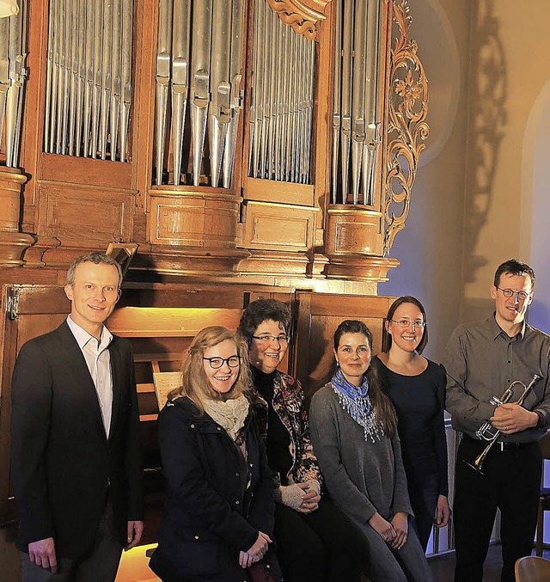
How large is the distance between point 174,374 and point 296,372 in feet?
2.76

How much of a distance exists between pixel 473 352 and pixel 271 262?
1286mm

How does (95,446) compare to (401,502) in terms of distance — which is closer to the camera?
(95,446)

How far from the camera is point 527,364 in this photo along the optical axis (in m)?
4.71

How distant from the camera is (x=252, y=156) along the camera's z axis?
16.6 feet

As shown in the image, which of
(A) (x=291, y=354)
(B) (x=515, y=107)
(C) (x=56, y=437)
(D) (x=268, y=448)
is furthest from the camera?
(B) (x=515, y=107)

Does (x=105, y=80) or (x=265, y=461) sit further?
(x=105, y=80)

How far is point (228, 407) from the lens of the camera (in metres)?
3.70

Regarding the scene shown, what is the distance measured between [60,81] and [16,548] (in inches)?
87.5

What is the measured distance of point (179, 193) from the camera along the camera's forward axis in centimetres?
472

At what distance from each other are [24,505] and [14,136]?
184cm

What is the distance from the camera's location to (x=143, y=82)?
4.68 m

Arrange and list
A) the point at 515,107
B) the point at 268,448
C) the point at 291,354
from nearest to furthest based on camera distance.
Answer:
1. the point at 268,448
2. the point at 291,354
3. the point at 515,107

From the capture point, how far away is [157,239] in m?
4.73

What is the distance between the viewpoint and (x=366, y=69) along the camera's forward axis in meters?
5.44

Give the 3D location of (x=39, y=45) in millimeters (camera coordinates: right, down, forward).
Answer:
(-1157, -1205, 4336)

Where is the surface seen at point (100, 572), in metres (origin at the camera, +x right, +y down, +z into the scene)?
(-0.70, 1.14, 3.56)

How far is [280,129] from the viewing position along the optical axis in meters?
5.14

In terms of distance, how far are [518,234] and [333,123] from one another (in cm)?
208

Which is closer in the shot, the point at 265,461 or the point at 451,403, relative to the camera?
the point at 265,461

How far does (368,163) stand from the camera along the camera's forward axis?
5434 millimetres

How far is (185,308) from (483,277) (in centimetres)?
312

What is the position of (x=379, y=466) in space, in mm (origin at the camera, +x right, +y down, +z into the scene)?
(504, 847, 4270)
